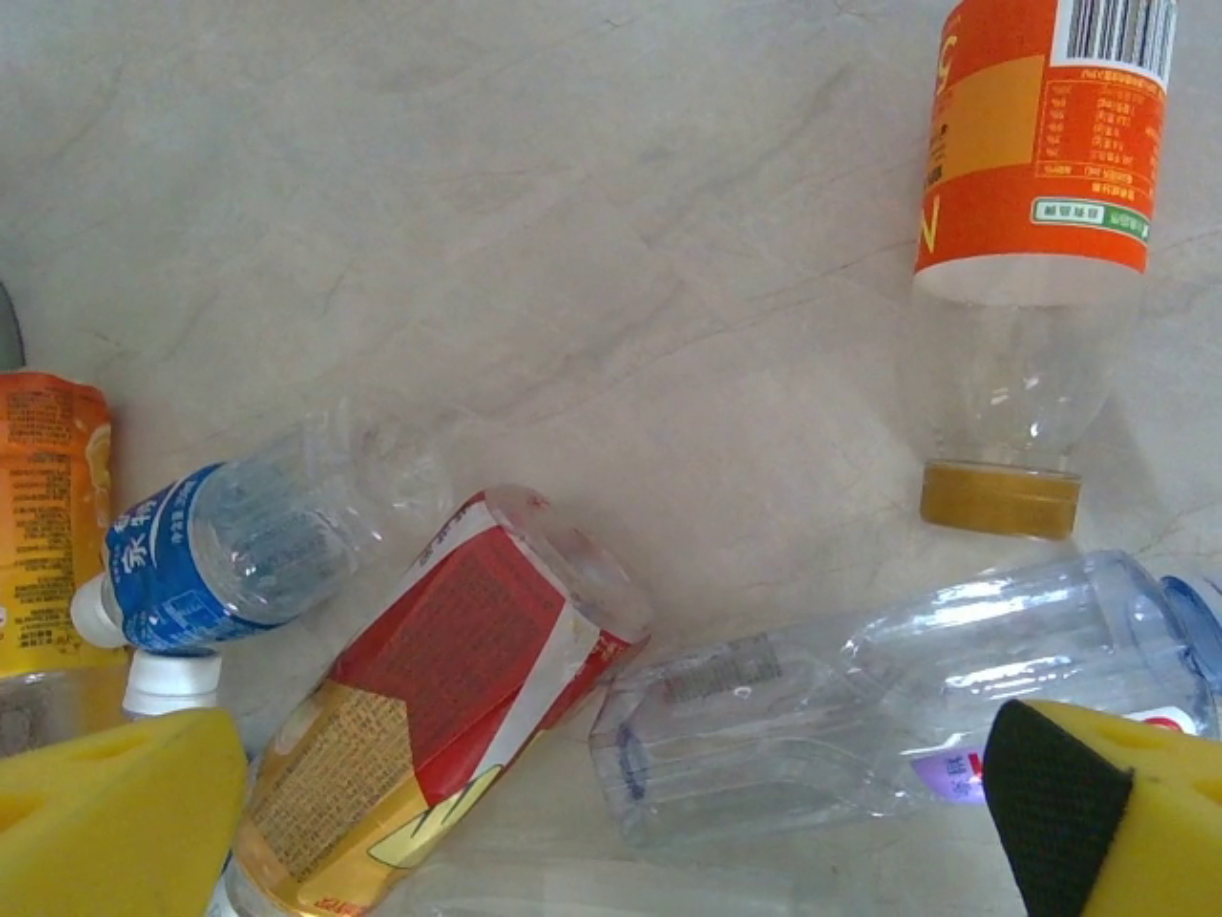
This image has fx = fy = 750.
In this wrist-camera shot, is the blue-labelled bottle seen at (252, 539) to the right or the left of the barcode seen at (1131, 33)?
A) right
B) left

B

To bring the blue-labelled bottle over to the barcode, does the robot need to move it down or up in the image?
A) up
B) down

A

Would you say the blue-labelled bottle is wider than 28 mm?
A) Yes
B) No

A

